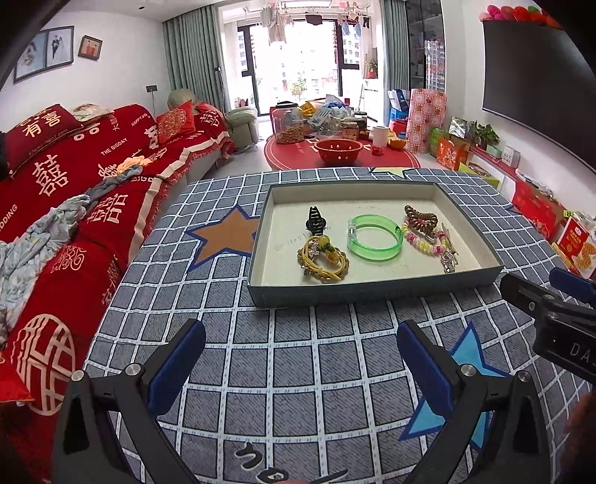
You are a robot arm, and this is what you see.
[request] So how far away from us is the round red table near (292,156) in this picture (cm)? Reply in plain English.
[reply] The camera sees the round red table near (292,156) at a depth of 91.9 cm.
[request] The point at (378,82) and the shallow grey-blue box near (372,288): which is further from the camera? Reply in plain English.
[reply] Between the point at (378,82) and the shallow grey-blue box near (372,288), the more distant from the lens is the point at (378,82).
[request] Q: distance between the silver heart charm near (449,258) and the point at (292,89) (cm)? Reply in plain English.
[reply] The 3D distance between the silver heart charm near (449,258) and the point at (292,89) comes to 468.3 cm.
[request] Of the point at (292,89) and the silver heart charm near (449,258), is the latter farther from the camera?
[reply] No.
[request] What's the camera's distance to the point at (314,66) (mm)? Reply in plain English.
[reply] The depth of the point at (314,66) is 3299 mm.
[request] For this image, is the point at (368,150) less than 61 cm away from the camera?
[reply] No.
